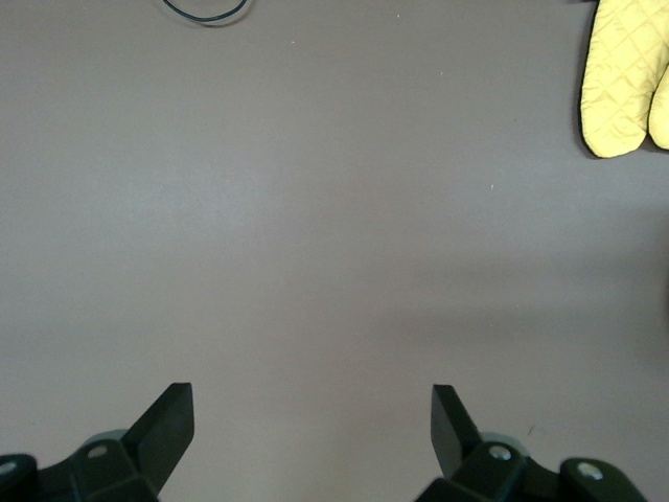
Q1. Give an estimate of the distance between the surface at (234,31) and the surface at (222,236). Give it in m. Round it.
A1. Estimated: 0.30 meters.

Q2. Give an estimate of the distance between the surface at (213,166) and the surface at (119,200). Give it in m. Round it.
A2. Estimated: 0.15 meters.

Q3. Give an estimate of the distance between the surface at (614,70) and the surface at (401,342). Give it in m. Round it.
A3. Estimated: 0.50 meters.

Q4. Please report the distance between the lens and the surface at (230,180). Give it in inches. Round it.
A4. Estimated at 23 inches.

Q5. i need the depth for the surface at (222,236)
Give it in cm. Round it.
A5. About 60 centimeters from the camera.

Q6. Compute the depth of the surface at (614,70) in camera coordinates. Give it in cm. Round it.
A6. Its depth is about 57 centimeters.

